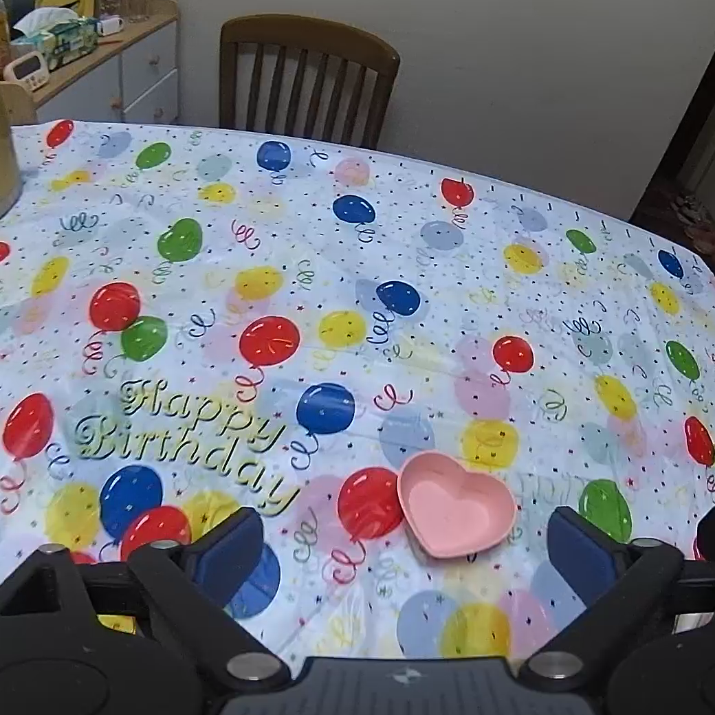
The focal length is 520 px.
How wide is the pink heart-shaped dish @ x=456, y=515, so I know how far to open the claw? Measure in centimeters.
Best guess: 7.3 centimeters.

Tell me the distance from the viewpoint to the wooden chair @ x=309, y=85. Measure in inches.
The depth is 40.6 inches.

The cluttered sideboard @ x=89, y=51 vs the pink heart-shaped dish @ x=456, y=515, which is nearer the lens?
That's the pink heart-shaped dish.

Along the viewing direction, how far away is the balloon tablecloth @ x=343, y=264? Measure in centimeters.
43.3 centimeters.

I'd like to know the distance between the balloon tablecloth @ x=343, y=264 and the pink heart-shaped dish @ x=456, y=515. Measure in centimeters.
~23.7 centimeters

